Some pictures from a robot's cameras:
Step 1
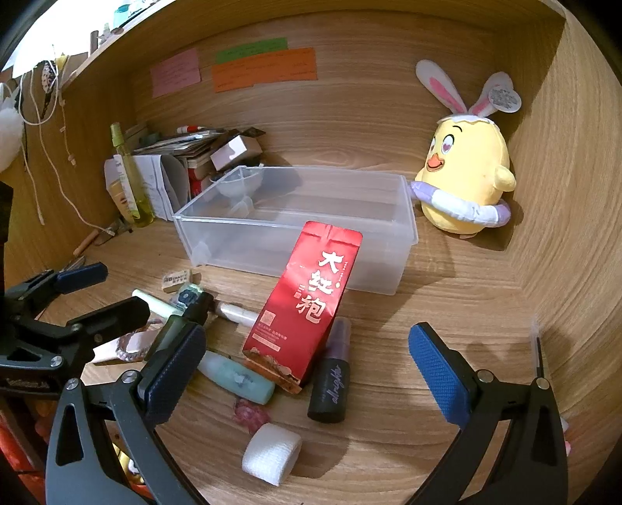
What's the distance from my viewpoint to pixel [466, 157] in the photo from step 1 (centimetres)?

22.9

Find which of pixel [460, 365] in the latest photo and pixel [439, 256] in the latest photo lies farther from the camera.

pixel [439, 256] in the latest photo

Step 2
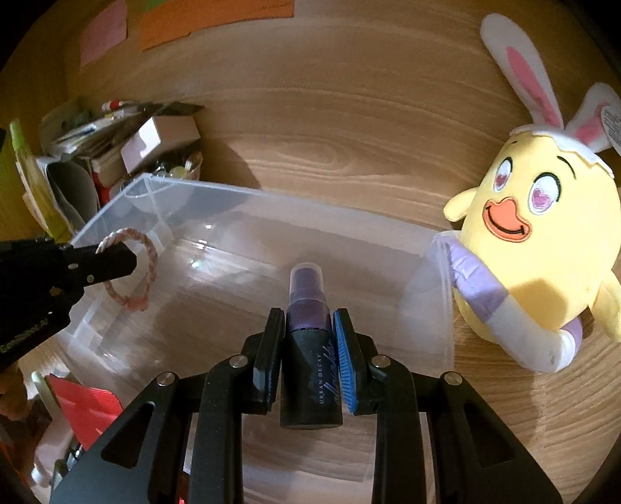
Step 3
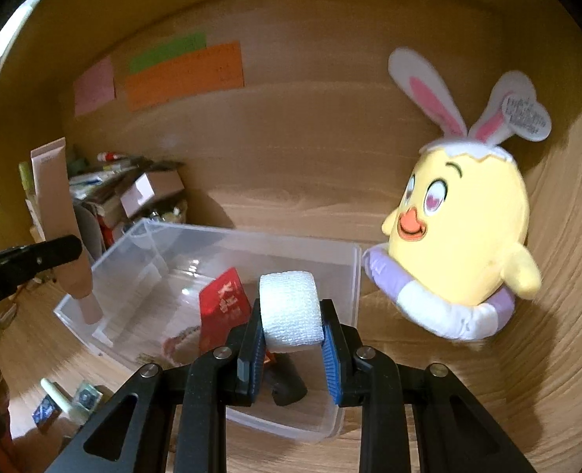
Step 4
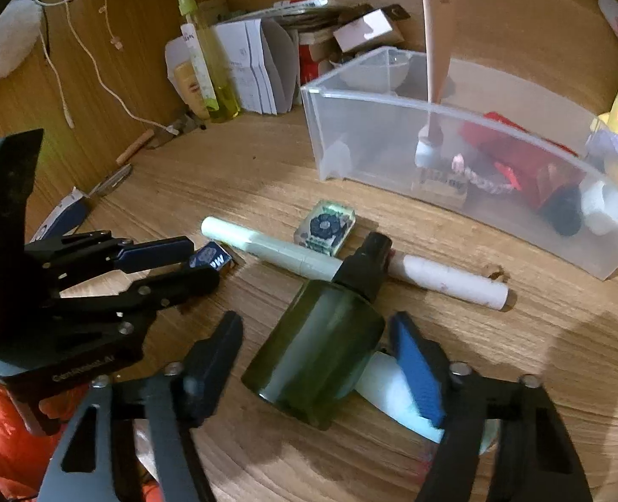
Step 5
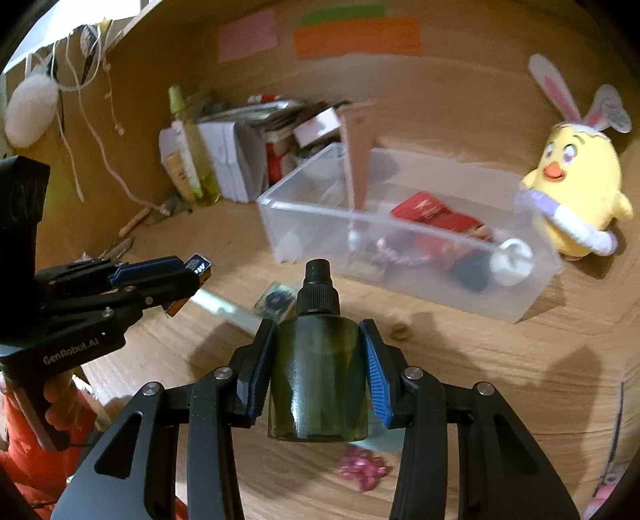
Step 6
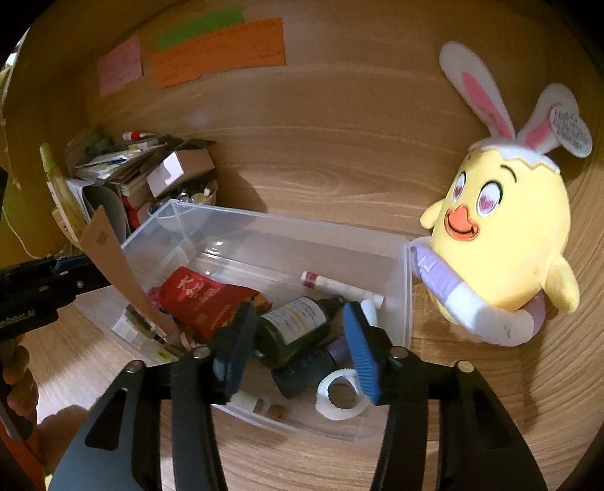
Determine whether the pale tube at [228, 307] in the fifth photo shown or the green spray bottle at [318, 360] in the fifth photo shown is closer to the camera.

green spray bottle

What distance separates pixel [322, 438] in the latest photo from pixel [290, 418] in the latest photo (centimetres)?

3.1

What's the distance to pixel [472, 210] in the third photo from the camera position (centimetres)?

13.8

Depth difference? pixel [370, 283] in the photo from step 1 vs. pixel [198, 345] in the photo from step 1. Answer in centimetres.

14.3

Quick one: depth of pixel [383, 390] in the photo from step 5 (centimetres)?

7.1

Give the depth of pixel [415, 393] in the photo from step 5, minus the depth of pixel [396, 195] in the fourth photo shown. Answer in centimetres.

-11.8

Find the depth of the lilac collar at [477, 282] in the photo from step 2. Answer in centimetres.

11.6

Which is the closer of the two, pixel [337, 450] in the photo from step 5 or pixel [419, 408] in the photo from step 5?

pixel [419, 408] in the photo from step 5

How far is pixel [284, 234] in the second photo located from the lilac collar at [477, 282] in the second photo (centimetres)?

13.9

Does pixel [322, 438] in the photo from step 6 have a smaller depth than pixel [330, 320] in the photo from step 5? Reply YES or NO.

NO.

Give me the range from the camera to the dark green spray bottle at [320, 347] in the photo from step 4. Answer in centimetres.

9.2

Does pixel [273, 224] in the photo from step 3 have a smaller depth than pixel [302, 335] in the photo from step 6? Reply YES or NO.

NO.

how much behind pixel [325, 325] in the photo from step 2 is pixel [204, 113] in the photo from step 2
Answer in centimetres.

12.2

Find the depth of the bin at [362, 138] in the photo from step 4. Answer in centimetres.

15.8

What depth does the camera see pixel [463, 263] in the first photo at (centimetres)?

26.7

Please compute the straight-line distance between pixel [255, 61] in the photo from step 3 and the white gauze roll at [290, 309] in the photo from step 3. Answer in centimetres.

27.7

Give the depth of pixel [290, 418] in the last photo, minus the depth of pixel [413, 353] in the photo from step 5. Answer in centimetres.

-2.3

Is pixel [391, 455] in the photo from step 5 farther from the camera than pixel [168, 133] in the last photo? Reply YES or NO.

NO.

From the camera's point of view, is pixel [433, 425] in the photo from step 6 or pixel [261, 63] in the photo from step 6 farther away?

pixel [261, 63] in the photo from step 6

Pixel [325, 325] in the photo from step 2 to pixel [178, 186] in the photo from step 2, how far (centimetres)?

16.2

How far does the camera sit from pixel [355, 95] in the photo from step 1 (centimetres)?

33.5

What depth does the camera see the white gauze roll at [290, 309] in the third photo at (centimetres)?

9.7

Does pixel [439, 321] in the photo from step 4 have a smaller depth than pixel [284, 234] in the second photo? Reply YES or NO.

YES.

